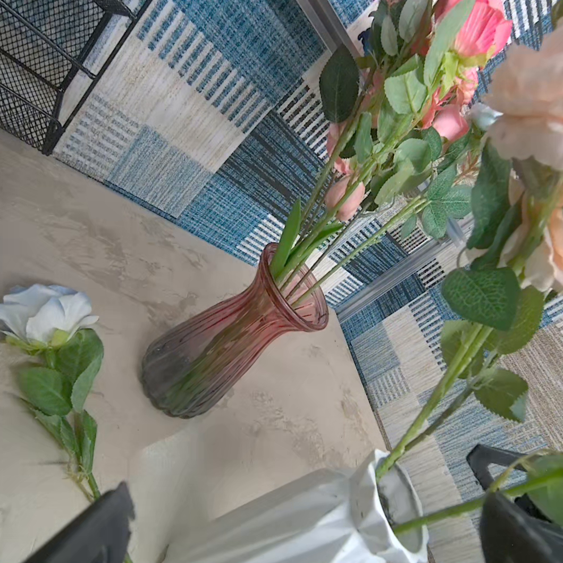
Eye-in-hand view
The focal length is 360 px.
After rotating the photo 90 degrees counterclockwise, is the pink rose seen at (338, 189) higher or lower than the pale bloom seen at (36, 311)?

Higher.

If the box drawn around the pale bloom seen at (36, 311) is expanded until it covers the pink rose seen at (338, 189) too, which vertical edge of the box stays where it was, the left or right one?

Left.

